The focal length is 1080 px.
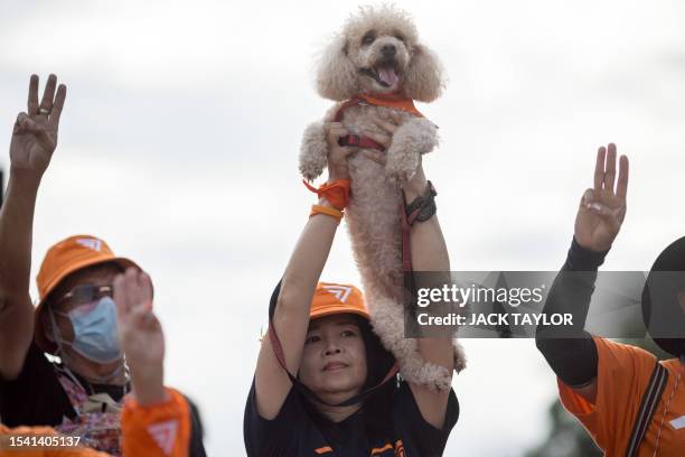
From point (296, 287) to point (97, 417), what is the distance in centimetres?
103

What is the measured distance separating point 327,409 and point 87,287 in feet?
4.16

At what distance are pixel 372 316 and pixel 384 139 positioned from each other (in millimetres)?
809

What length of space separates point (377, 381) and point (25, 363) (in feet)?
5.39

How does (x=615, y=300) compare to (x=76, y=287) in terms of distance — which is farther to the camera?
(x=615, y=300)

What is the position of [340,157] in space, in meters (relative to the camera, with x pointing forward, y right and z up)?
(4.91, -0.01, 0.32)

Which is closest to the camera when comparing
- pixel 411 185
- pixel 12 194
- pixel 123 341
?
pixel 123 341

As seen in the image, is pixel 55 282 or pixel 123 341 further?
pixel 55 282

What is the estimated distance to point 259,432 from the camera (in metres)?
4.59

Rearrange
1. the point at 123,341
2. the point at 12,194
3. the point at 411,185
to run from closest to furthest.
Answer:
the point at 123,341 < the point at 12,194 < the point at 411,185

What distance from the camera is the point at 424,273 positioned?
4777mm

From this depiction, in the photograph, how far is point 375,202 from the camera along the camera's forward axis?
490 centimetres

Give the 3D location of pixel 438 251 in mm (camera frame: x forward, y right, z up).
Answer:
(4766, 422, -101)

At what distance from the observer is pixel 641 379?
4.61 meters

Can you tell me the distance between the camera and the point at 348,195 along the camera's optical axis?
4.92 m

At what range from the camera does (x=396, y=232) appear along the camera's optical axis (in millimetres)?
4930

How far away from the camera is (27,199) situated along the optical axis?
408cm

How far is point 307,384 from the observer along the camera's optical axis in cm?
482

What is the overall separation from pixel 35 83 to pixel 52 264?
0.77 meters

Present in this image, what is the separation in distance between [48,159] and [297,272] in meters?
1.13

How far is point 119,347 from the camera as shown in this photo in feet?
13.4

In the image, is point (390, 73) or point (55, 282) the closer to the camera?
point (55, 282)

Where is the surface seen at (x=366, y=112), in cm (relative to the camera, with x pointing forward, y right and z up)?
(500, 11, 53)
